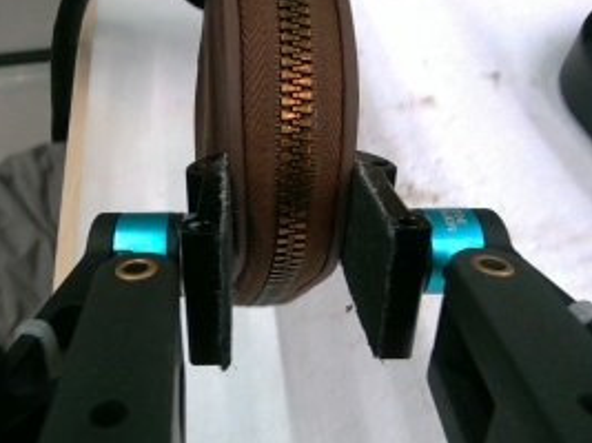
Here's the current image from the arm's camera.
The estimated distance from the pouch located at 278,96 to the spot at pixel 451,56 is 26.2 centimetres.
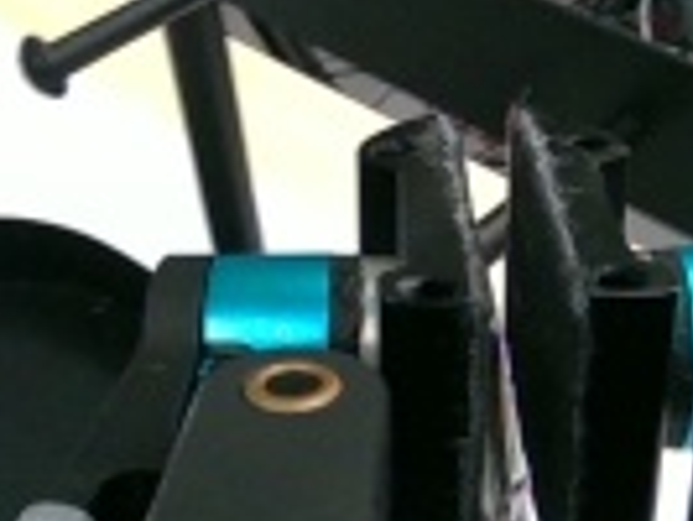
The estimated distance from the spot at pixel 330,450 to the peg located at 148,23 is 10.6 centimetres.
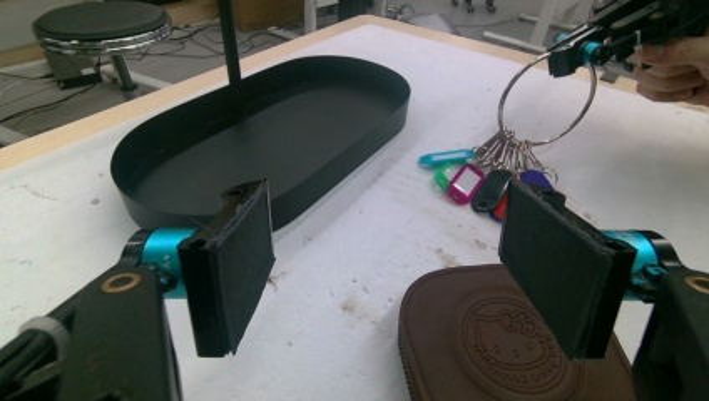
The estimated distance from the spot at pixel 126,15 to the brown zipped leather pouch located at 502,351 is 117.6 centimetres.
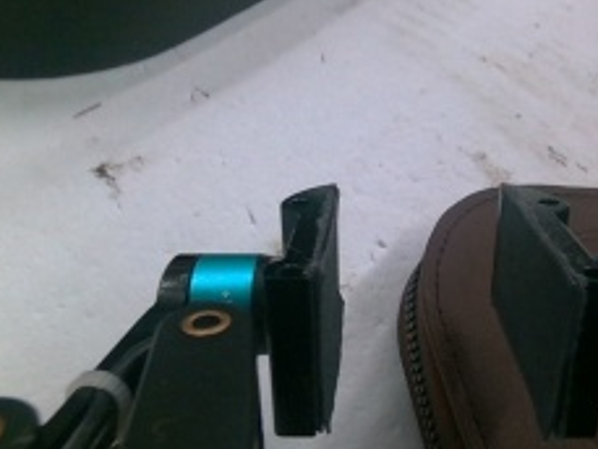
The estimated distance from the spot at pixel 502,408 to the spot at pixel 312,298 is 4.2 centimetres.
